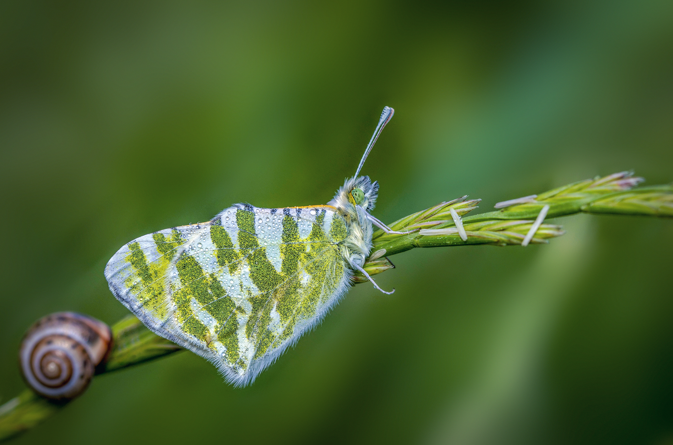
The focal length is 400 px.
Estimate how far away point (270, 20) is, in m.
0.052
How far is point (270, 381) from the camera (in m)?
0.040
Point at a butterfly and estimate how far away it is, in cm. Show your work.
Pixel: (250, 273)
Edges: (137, 316), (412, 230)
Size in pixels = sqrt((412 - 137)^2 + (316 - 230)^2) = 288 px
True size ≈ 2.6 cm
Depth = focal length * true size / size in pixels = 400 * 2.6 / 288 = 3.6 cm
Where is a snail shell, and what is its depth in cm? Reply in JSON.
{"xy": [63, 353], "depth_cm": 3.0}
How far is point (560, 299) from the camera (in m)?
0.038
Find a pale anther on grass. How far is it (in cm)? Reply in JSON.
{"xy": [535, 225], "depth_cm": 2.9}
